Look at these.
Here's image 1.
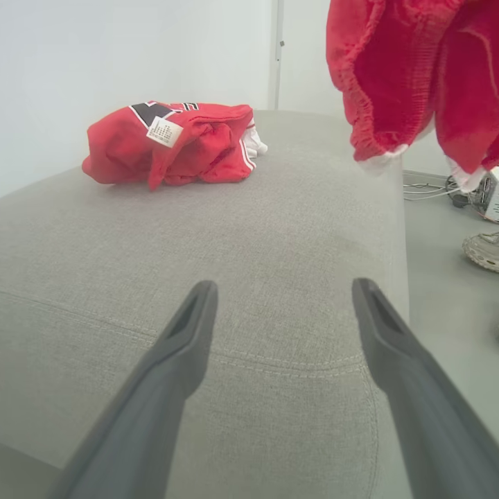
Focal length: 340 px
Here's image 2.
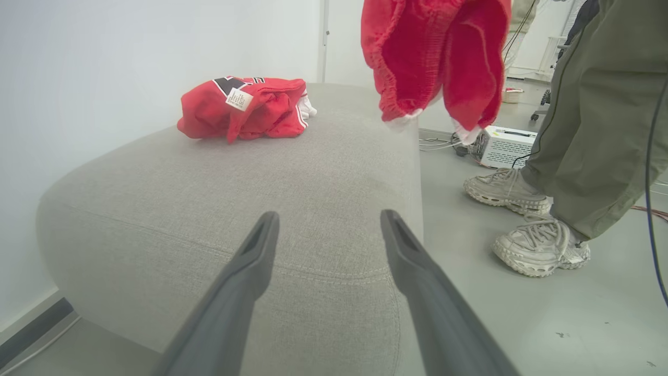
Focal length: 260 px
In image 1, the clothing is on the left.
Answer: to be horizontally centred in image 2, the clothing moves right.
